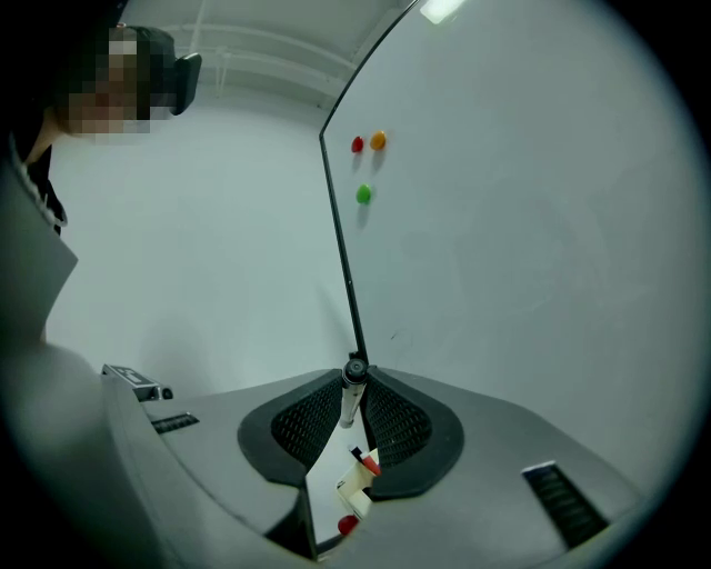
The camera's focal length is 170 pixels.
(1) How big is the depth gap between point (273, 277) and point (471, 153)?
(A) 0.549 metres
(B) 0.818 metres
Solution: A
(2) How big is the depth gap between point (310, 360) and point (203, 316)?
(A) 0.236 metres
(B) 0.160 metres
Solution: B
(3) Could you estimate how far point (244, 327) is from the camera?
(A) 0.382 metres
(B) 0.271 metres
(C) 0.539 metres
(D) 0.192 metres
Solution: C
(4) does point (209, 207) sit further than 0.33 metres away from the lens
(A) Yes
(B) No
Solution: A
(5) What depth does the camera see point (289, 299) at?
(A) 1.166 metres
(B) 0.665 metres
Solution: B
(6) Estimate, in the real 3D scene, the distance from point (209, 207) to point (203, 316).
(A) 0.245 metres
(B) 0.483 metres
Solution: B
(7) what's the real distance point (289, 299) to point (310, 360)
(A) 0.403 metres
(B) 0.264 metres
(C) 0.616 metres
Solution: B
